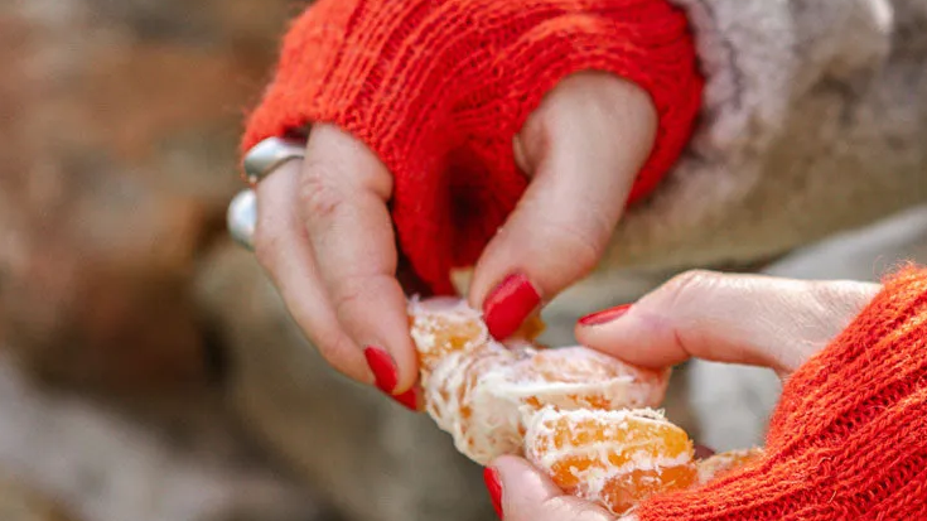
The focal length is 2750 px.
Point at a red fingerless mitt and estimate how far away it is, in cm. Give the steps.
Position in the image: (477, 72)
Endpoints: (244, 140), (684, 18)
Apparent size = sqrt((684 - 244)^2 + (140 - 18)^2) = 457 px
Real size ≈ 9.3 cm
Depth = focal length * real size / apparent size = 2750 * 9.3 / 457 = 56.0 cm
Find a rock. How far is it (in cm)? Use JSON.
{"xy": [338, 423], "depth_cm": 100.7}
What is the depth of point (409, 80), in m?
0.547
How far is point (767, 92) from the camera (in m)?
0.583
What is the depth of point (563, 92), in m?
0.558
